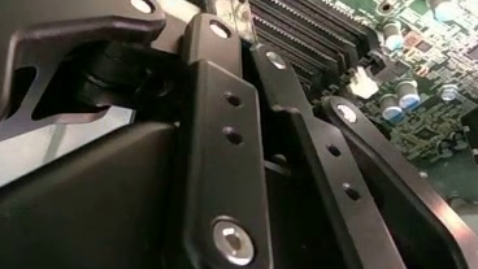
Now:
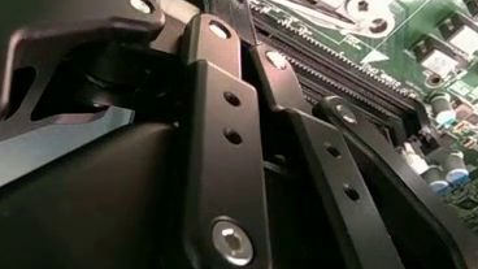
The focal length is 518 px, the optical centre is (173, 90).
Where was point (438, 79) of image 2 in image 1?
[388, 7]
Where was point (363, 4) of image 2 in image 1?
out of view
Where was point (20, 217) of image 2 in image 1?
on the gripper
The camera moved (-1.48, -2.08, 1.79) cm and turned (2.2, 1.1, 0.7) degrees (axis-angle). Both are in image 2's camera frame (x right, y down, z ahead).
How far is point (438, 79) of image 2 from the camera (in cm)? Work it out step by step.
Match in image 1: (388, 7)
Lens distortion: small
Without the rotation = (388, 7) rotated by (-2.2, -1.1, -0.7) degrees = (374, 25)
Disparity in x = 374 - 438 = -64 px
Pixels from centre = 374 - 173 = 201 px
Depth = (focal length * move right - pixels from centre * move ahead) / disparity = (518 * (-1.48) - 201 * 1.79) / (-64) = (-766.64 - 359.79) / (-64) = -1126.43 / (-64) = 17.6 cm
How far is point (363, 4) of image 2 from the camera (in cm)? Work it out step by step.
Match in image 1: out of view, so can't triangulate
Estimated depth ≈ 15.3 cm
